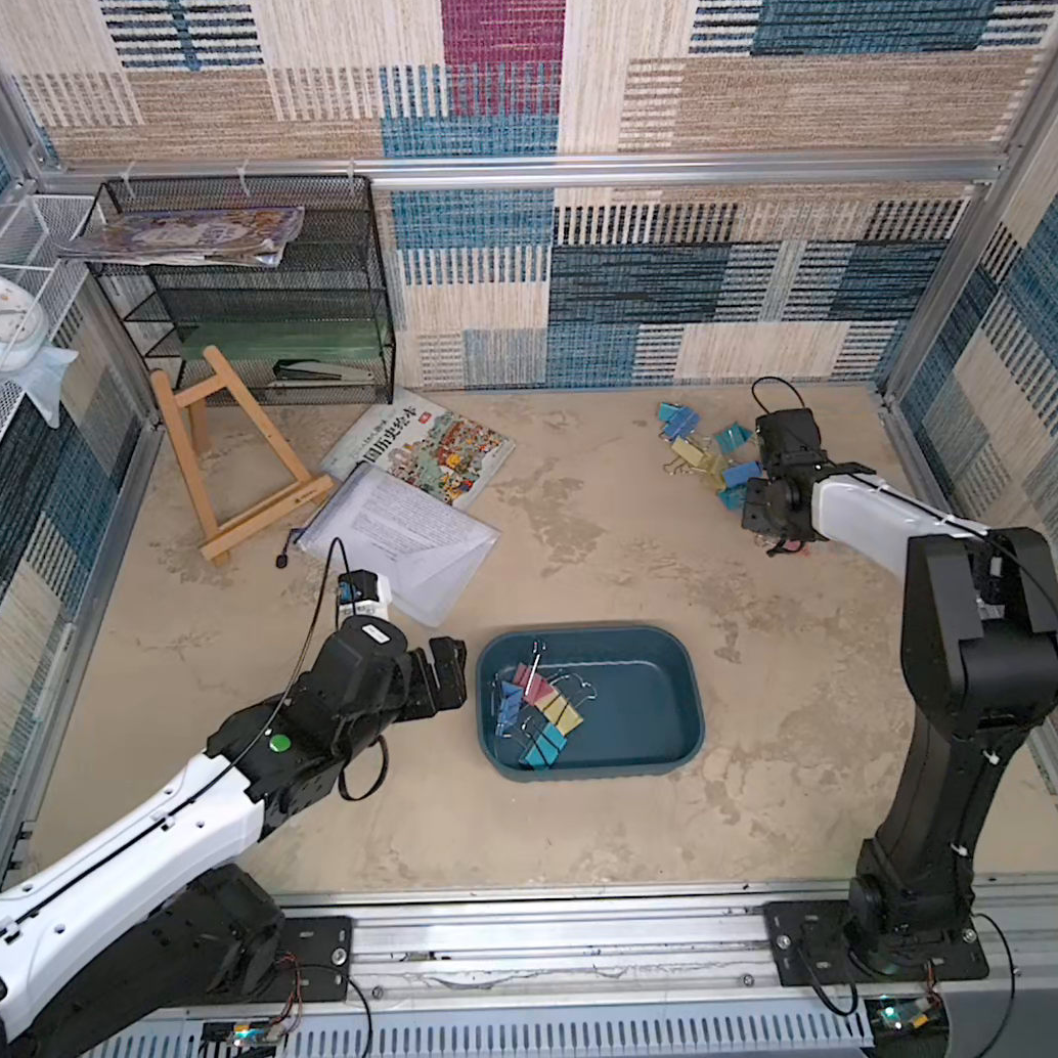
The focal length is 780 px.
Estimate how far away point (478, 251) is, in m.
1.075
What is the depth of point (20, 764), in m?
0.918
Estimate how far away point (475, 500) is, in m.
1.096
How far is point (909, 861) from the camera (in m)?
0.634
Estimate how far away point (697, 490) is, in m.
1.114
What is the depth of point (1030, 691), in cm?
53.3
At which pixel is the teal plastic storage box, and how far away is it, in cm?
(653, 726), 89.3 cm
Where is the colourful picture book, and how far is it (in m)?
(451, 454), 1.139 m
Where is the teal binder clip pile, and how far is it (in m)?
(735, 435), 1.106 m
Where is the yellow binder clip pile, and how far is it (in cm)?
(688, 457), 113.3 cm
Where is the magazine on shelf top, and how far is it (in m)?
(260, 235), 0.883 m
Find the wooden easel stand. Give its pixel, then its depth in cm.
(309, 489), 105.0 cm
